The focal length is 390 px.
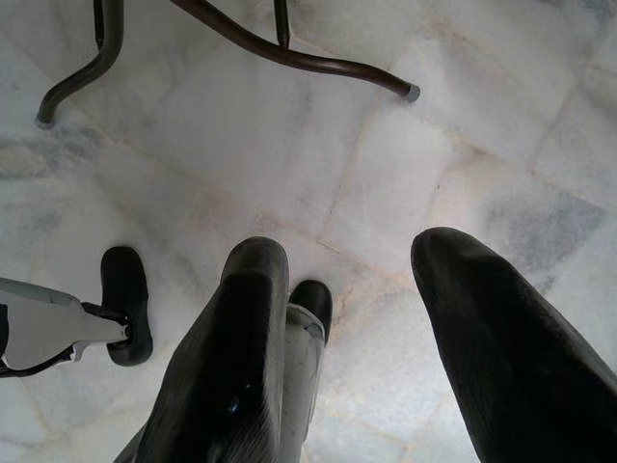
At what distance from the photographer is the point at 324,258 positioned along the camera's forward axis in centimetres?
63.9

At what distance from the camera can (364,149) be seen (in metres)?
0.643

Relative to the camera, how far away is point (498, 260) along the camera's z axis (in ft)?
0.258

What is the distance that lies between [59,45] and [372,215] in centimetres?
61.8

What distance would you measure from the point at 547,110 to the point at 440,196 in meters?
0.225

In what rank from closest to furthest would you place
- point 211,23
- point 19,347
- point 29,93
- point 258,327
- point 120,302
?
point 258,327, point 19,347, point 211,23, point 120,302, point 29,93

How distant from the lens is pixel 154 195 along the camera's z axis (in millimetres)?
659

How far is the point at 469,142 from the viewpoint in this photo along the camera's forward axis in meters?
0.636

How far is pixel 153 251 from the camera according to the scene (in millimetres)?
656

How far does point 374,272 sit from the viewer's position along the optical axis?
0.633 m

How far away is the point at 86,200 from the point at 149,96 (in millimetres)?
207

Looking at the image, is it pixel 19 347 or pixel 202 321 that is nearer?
pixel 202 321

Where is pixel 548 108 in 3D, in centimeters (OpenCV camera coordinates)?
(39.2, -19.5, 63.4)

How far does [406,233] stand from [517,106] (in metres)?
0.278

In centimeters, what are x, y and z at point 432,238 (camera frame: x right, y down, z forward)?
(3.1, 0.3, 9.7)

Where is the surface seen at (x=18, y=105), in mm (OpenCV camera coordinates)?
(-505, -214, 682)

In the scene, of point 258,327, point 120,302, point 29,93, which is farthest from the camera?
point 29,93

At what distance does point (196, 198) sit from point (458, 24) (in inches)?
20.66

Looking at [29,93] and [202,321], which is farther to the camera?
[29,93]

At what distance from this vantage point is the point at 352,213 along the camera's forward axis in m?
0.639

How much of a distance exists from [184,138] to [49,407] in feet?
1.667

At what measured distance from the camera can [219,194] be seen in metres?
0.653
